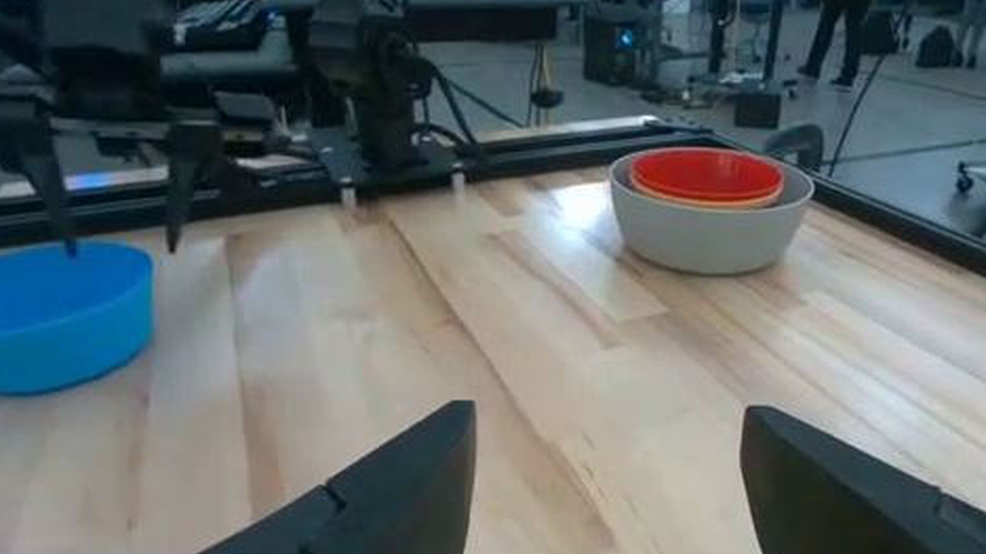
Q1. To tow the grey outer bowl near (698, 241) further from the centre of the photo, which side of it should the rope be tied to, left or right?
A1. Right

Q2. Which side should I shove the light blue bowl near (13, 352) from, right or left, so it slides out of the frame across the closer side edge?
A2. Right

